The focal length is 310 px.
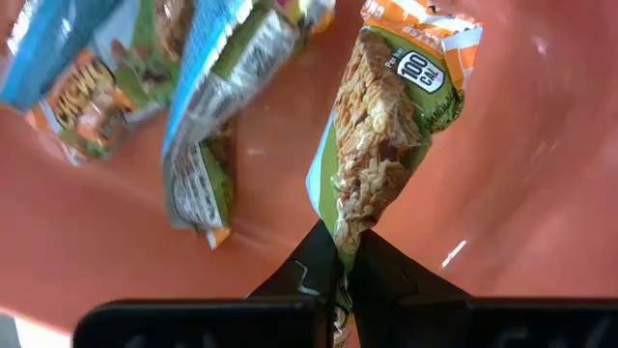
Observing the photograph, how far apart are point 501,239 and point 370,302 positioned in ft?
0.375

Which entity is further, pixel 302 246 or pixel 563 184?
pixel 563 184

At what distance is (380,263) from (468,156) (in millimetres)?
89

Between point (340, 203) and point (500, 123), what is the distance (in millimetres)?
91

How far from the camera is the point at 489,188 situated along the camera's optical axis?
142mm

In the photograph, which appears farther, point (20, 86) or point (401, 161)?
point (20, 86)

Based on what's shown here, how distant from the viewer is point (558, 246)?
0.150m

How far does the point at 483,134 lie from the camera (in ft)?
0.434

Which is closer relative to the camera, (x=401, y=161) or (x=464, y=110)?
(x=401, y=161)

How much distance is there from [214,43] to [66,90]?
7.9 cm

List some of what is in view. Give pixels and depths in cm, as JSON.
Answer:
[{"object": "granola bar", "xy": [387, 135], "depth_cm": 7.2}]

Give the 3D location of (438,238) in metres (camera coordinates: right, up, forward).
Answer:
(0.064, -0.031, 0.157)

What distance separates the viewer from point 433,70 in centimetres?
7.6

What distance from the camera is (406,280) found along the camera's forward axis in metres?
0.063

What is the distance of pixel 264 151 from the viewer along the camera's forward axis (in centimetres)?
15.3

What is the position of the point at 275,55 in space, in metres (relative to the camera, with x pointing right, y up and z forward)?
(-0.013, 0.042, 0.109)

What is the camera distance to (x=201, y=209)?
15.4 centimetres

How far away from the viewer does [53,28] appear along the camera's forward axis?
120 mm
